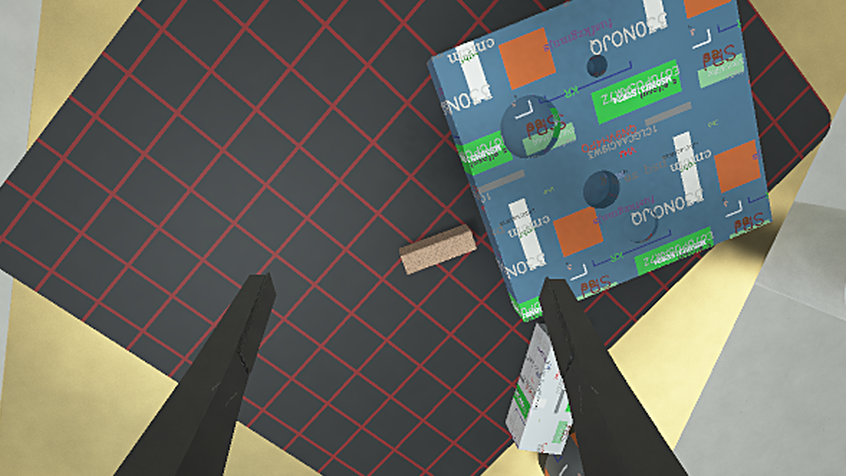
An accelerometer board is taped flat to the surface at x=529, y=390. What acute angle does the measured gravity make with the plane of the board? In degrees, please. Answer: Approximately 1°
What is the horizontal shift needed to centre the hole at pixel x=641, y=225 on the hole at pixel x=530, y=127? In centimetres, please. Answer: Approximately 10.5cm
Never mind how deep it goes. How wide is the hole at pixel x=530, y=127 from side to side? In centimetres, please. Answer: Approximately 3.9cm
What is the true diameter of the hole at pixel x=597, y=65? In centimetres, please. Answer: Approximately 1.3cm
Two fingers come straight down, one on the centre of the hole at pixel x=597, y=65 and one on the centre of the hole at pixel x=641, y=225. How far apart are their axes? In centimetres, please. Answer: Approximately 11.1cm
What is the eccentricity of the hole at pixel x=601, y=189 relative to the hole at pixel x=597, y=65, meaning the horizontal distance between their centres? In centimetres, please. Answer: Approximately 7.8cm
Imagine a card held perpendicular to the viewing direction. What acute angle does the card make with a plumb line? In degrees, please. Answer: Approximately 74°
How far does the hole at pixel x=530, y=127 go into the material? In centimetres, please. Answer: Approximately 1.0cm
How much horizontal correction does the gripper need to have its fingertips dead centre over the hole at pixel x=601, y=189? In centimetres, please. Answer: Approximately 14.1cm
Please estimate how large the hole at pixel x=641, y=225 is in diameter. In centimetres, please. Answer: Approximately 2.5cm
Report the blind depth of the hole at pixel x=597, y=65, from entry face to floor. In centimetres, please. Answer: Approximately 1.6cm
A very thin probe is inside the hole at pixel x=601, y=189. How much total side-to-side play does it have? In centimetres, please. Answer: Approximately 2.6cm
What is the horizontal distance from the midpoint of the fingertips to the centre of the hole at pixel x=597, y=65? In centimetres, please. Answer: Approximately 15.3cm
